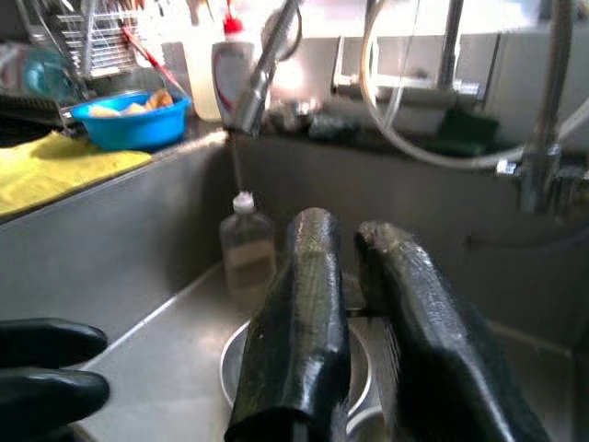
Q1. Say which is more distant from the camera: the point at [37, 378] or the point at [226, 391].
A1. The point at [226, 391]

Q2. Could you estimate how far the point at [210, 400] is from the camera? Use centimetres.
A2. About 43.7 centimetres

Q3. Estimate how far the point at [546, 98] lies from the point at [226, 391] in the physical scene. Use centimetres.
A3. About 41.4 centimetres

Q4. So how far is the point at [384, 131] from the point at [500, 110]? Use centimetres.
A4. About 13.3 centimetres

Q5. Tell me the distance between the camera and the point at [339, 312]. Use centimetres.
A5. About 6.2 centimetres

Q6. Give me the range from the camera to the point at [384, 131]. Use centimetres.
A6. About 44.3 centimetres

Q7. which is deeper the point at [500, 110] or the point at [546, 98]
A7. The point at [500, 110]

